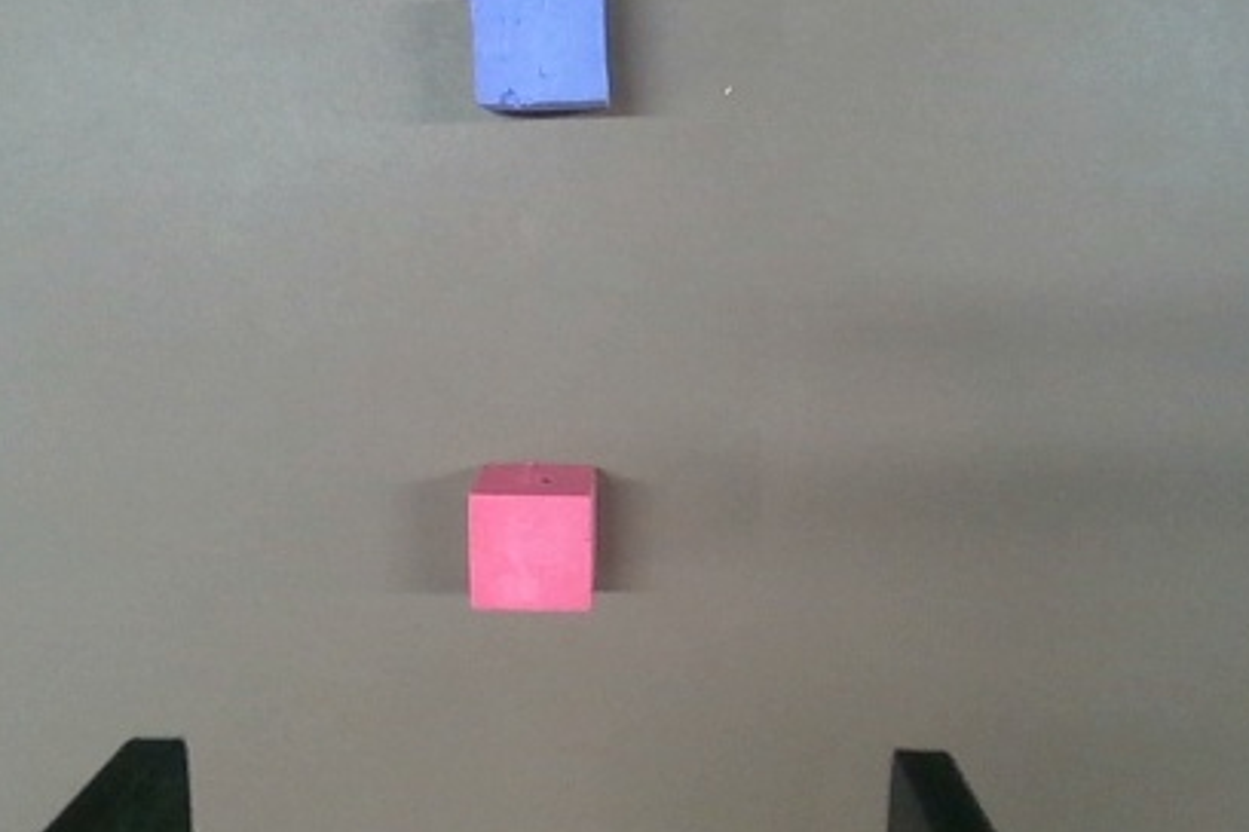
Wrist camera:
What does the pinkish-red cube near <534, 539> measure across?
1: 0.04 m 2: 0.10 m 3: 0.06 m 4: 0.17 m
3

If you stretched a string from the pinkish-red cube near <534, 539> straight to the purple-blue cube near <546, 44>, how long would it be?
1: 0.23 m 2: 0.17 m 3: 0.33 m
1

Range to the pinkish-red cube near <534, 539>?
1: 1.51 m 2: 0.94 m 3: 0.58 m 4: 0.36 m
3

